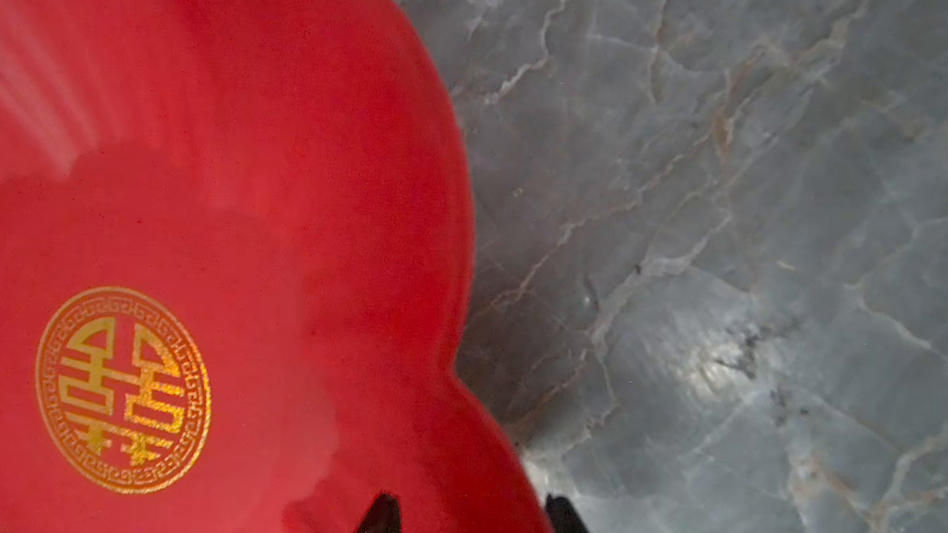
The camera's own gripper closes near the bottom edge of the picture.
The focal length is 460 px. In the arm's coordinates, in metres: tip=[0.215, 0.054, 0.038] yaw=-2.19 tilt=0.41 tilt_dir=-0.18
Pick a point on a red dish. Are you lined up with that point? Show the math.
Red dish: at (158, 238)
Going straight down, the gripper lands at: (490, 437)
Gap right in the image ≈ -0.096 m
Gap up in the image ≈ 0.051 m
Image right, in the arm's axes = (cos(yaw), sin(yaw)) = (cos(-2.19), sin(-2.19)) = (-0.580, -0.814)
Image up, in the arm's axes = (-sin(yaw), cos(yaw)) = (0.814, -0.580)
Move = gap right × image right + gap up × image up = -0.096 × (-0.580, -0.814) + 0.051 × (0.814, -0.580) = (0.097, 0.049) m
Goal = tip + move = (0.215, 0.054) + (0.097, 0.049) = (0.312, 0.103) m
Length of the move = √(0.097² + 0.049²) = 0.109 m
Lined up (within 0.02 m)? 0.109 ≥ 0.02, so no
